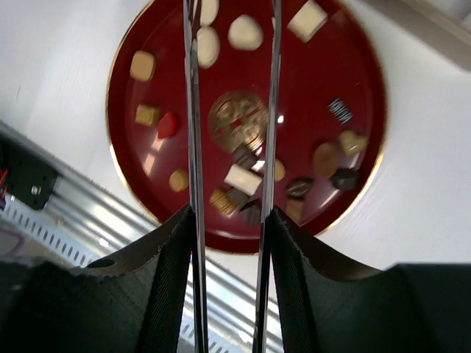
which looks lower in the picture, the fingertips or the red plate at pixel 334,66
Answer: In the picture, the fingertips appear lower than the red plate at pixel 334,66.
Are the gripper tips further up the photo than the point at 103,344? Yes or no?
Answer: Yes.
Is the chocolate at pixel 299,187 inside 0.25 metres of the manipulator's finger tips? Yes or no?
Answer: yes
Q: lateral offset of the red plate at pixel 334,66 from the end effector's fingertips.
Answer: Lining my fingers up with the red plate takes a sideways move of 0.101 metres right.
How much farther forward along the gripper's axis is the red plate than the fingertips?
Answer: Only counting the approach direction, the red plate is forward of the fingertip plane by 0.191 metres.
